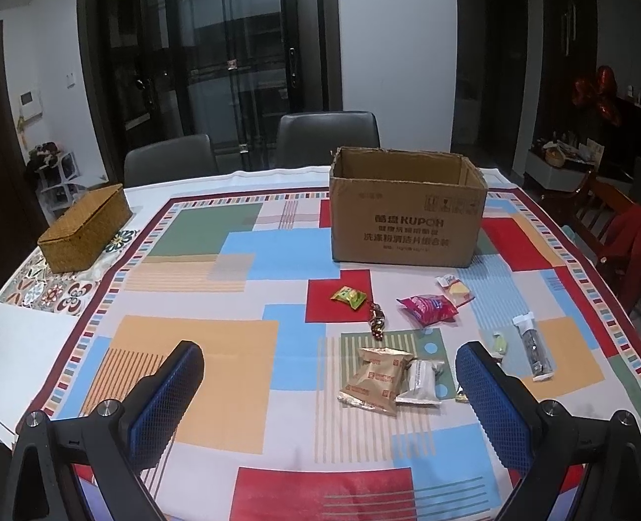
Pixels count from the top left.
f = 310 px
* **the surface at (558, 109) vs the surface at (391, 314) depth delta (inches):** 55
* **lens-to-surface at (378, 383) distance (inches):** 12
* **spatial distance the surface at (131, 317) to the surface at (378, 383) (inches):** 16
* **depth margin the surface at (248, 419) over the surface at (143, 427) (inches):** 9
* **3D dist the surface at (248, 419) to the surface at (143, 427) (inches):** 11
